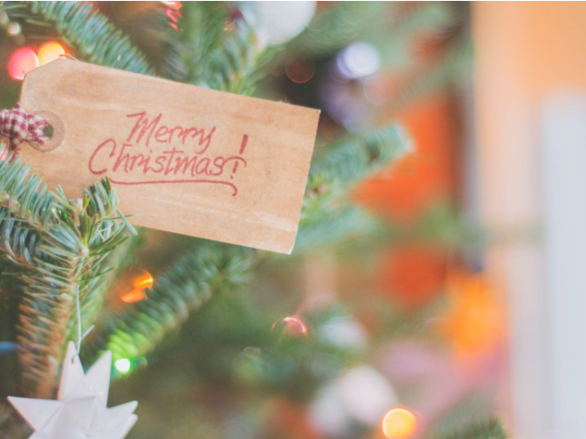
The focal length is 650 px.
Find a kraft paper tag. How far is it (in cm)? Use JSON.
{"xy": [176, 151], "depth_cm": 25.7}
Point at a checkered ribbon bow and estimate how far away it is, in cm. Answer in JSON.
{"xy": [16, 127], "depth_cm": 24.3}
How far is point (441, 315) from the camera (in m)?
0.38
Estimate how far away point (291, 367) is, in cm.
34.9
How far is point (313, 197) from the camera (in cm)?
29.2
